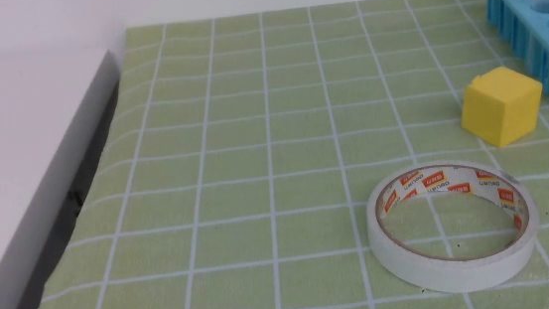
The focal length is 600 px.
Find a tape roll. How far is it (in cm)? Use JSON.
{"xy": [447, 274], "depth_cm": 31.1}
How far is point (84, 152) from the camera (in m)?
0.547
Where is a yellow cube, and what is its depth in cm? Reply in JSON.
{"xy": [501, 100], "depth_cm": 39.4}
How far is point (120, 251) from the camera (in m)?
0.366
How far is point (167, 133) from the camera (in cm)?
47.0
